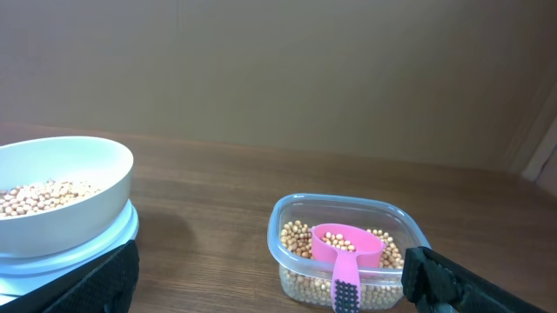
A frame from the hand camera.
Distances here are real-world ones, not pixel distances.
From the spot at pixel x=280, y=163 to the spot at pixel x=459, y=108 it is 390 millimetres.
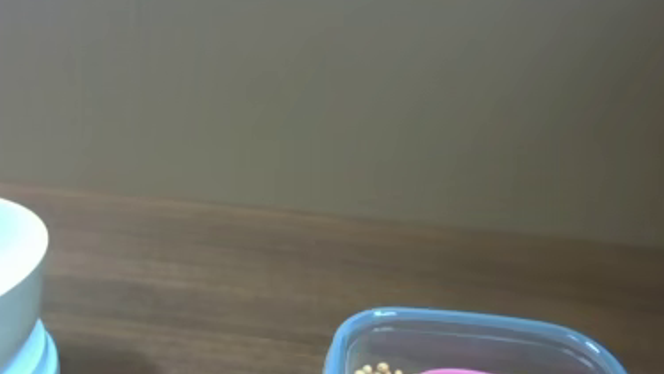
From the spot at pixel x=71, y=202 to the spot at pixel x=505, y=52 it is 468 millimetres.
